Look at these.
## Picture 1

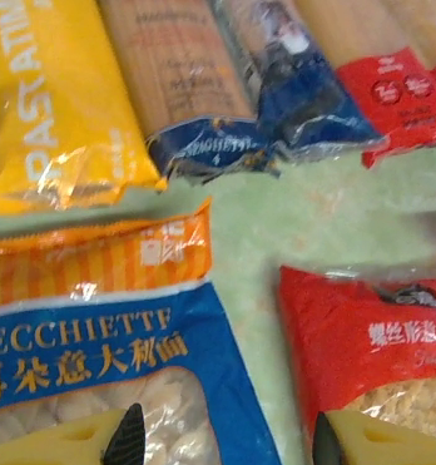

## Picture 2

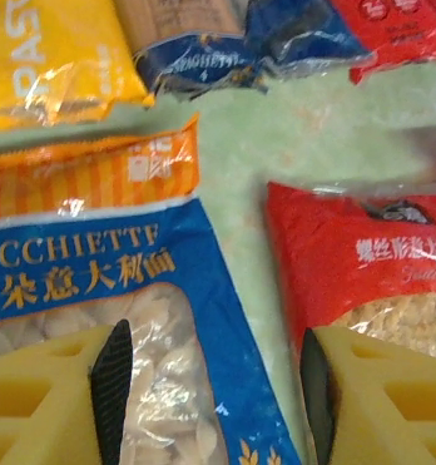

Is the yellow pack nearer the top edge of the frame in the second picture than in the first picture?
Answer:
yes
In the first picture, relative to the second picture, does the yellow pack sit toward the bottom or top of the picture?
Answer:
bottom
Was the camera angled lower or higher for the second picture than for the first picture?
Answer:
lower
